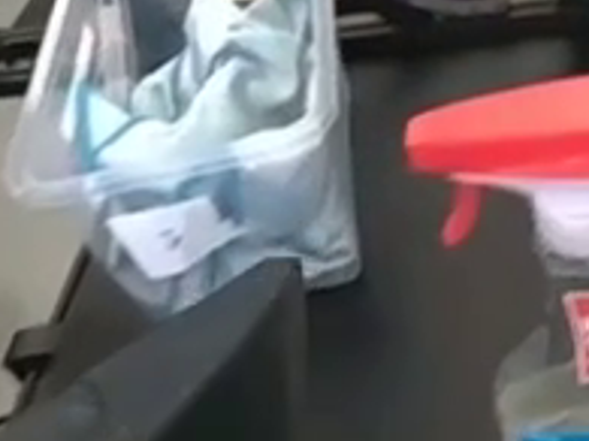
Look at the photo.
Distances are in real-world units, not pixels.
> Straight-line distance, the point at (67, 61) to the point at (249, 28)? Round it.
About 0.12 meters, straight-line.
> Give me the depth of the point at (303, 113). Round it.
The camera is 0.58 meters from the point at (303, 113).
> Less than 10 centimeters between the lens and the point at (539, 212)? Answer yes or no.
No.
